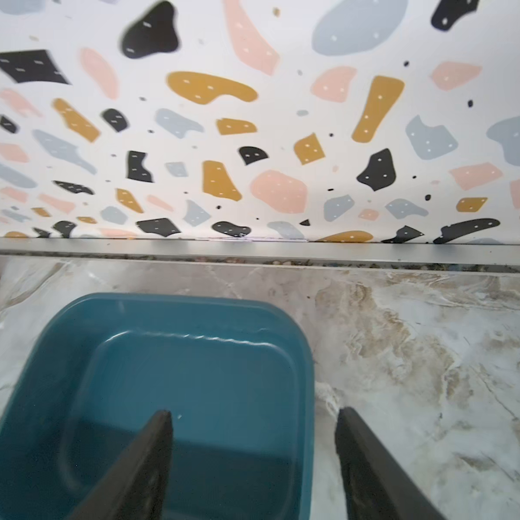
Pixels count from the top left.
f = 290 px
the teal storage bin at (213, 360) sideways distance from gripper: 1.7 inches left
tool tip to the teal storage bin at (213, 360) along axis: 5.8 inches
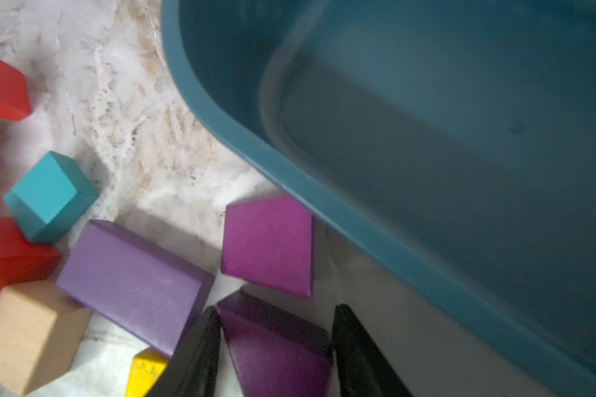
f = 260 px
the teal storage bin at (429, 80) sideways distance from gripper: 2.7 inches right
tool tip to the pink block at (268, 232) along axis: 0.5 inches
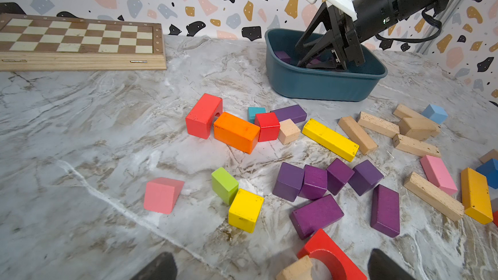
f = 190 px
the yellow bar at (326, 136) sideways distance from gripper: 3.4 inches right
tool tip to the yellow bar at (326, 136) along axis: 8.9 inches
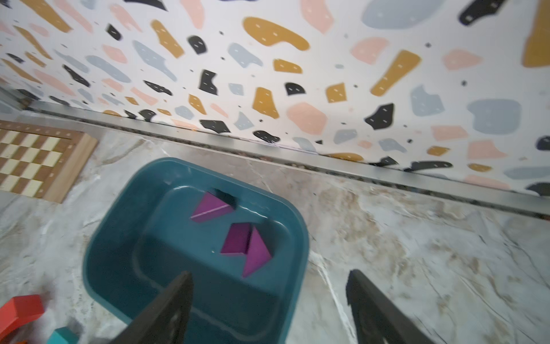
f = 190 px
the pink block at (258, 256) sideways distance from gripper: 0.7 inches left
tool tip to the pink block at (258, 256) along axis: 4.1 inches
